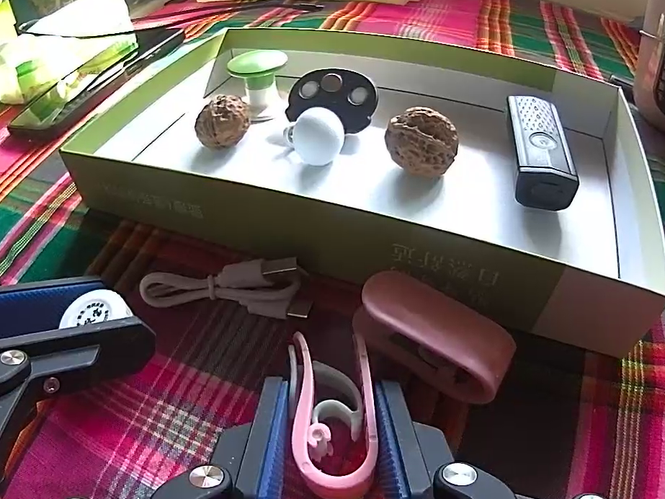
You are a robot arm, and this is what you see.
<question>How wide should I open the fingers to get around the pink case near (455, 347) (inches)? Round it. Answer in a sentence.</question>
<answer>The true width of the pink case near (455, 347) is 1 in.</answer>
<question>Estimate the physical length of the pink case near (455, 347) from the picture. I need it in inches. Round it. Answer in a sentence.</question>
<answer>Taking its longest dimension, the pink case near (455, 347) measures about 2 in.</answer>
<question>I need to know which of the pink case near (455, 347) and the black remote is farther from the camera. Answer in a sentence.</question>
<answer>As for the pink case near (455, 347) and the black remote, the farther away is the black remote.</answer>
